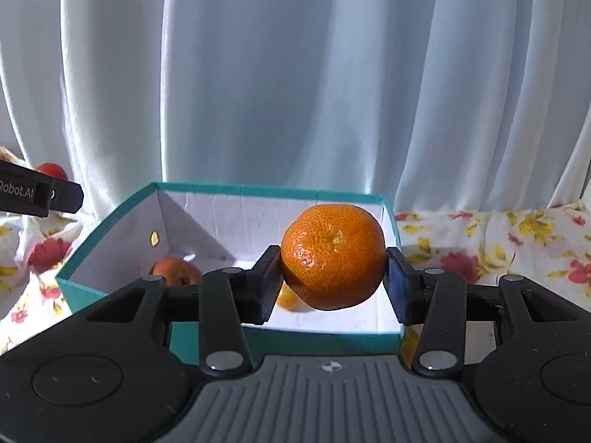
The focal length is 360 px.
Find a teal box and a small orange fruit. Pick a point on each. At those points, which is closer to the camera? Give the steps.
Teal box: pixel (214, 226), depth ≈ 43.0 cm
Small orange fruit: pixel (333, 248), depth ≈ 12.1 cm
Compare the depths: 12.1 < 43.0
Answer: small orange fruit
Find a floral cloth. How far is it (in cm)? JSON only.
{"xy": [563, 248], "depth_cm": 46.8}
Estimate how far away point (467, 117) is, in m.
0.49
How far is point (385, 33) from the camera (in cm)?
43.2
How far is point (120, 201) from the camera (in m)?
0.48
